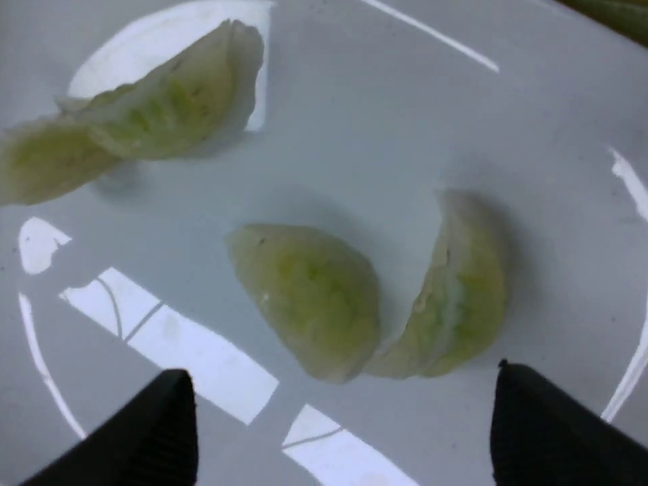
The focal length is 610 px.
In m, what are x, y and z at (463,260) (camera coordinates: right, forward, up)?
(0.036, 0.158, -0.004)

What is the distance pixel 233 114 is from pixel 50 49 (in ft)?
0.209

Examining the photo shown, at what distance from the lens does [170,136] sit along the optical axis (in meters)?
0.171

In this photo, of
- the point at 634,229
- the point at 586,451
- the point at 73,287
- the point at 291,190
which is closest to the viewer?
the point at 586,451

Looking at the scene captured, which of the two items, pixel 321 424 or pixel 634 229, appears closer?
pixel 634 229

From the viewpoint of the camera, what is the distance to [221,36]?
0.567 ft

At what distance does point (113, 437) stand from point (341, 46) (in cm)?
11.5

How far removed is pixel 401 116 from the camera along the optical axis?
0.539 feet

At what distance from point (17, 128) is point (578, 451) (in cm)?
17.9

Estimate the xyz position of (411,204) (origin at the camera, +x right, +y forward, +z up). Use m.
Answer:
(0.024, 0.170, 0.011)

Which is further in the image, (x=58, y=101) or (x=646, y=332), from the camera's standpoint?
(x=58, y=101)

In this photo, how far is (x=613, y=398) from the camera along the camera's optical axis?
0.550 ft

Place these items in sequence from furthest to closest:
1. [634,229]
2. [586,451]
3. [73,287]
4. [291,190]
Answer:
1. [73,287]
2. [291,190]
3. [634,229]
4. [586,451]

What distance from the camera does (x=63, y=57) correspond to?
0.190 m

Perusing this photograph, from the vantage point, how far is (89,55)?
18.8 cm

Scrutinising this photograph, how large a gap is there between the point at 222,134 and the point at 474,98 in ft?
0.237

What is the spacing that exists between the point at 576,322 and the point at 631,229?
1.13 inches

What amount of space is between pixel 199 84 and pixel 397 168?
0.059 meters

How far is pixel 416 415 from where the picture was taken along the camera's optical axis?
18.8 cm

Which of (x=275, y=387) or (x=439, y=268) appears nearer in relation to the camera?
(x=439, y=268)

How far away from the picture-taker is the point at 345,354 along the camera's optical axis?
17.4cm

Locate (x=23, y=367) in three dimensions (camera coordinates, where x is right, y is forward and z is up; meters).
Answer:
(-0.113, 0.231, -0.047)

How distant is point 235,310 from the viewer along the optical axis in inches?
7.78
